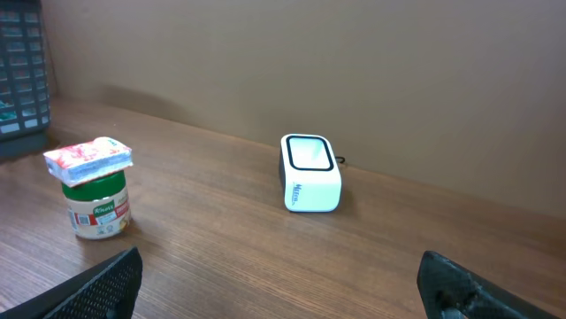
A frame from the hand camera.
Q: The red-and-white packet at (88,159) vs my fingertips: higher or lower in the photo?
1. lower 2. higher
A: 2
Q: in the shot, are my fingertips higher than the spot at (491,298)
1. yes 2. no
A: 1
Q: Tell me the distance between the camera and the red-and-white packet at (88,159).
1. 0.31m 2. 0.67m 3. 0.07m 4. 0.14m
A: 1
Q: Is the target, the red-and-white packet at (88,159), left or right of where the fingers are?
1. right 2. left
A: 2
